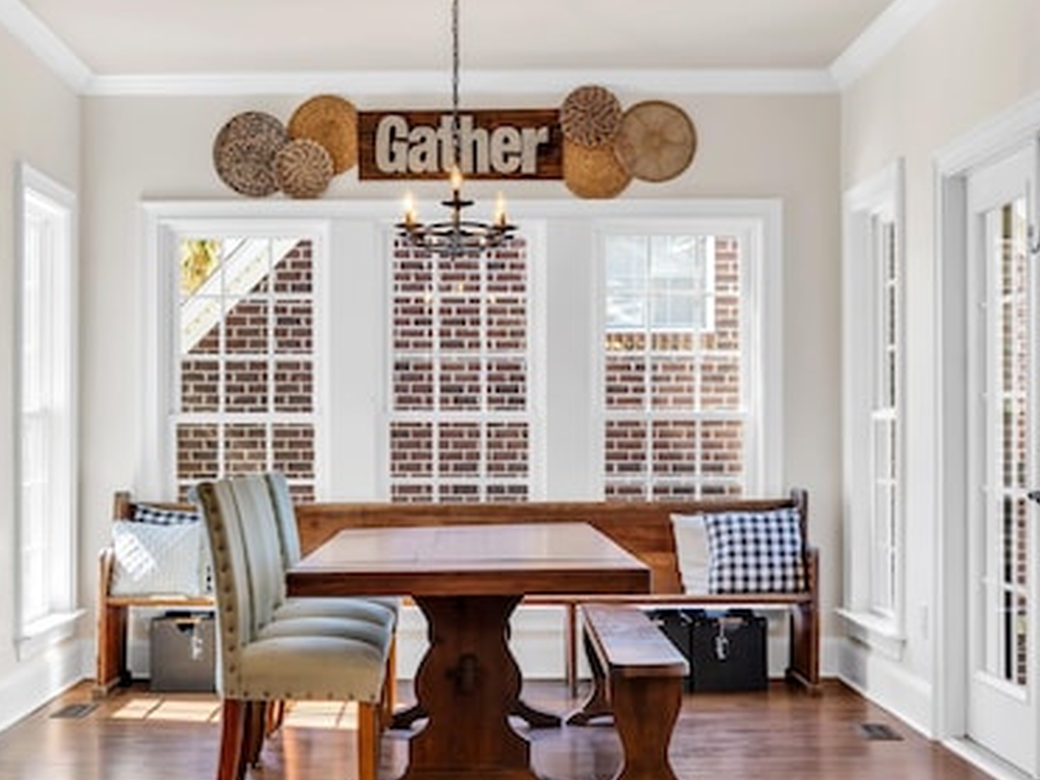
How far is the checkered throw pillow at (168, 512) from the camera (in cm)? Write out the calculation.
Opposite edges: (130, 513), (200, 517)
Actual size ≈ 32.0 cm
Size in pixels = √((200 - 130)² + (517 - 513)²) = 70 px
Focal length ≈ 1600 px
Depth = focal length × actual size / size in pixels = 1600 × 32.0 / 70 = 731.4 cm
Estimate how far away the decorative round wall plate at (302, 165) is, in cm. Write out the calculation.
Opposite edges: (306, 138), (306, 200)
Actual size ≈ 28.6 cm
Size in pixels = 200 - 138 = 62 px
Depth = focal length × actual size / size in pixels = 1600 × 28.6 / 62 = 738.1 cm
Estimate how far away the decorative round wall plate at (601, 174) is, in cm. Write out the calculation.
Opposite edges: (562, 176), (631, 177)
Actual size ≈ 32.1 cm
Size in pixels = √((631 - 562)² + (177 - 176)²) = 69 px
Depth = focal length × actual size / size in pixels = 1600 × 32.1 / 69 = 744.3 cm
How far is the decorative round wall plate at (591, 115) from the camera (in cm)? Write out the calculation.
Opposite edges: (559, 115), (622, 115)
Actual size ≈ 29.4 cm
Size in pixels = 622 - 559 = 63 px
Depth = focal length × actual size / size in pixels = 1600 × 29.4 / 63 = 746.7 cm
